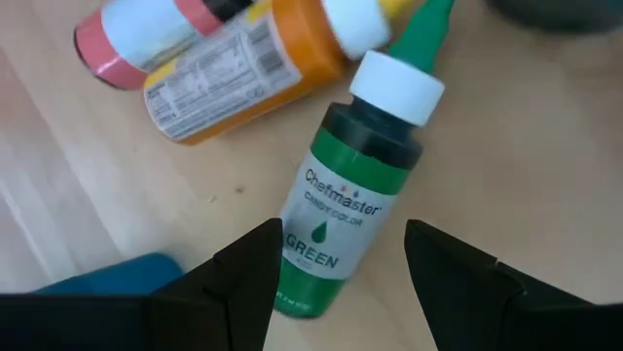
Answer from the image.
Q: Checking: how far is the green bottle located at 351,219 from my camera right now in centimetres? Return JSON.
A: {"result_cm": 9.6}
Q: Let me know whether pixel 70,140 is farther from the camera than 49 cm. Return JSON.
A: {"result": false}
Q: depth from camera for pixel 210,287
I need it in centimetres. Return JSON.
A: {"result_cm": 6.1}
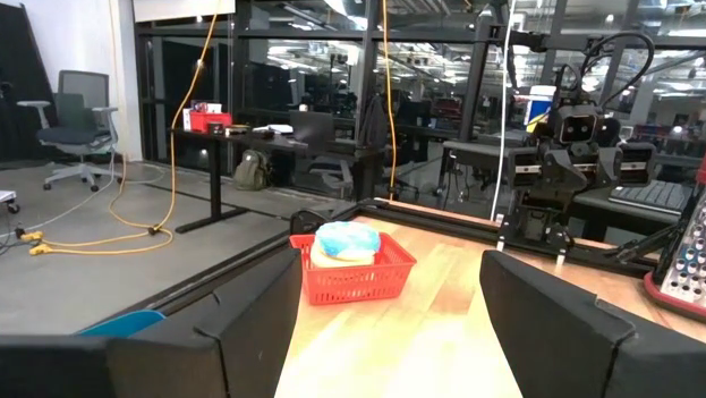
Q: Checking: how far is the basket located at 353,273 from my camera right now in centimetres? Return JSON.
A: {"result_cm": 45.9}
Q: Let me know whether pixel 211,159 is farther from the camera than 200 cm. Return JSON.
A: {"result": true}
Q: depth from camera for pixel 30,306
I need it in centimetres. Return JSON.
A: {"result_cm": 178.8}
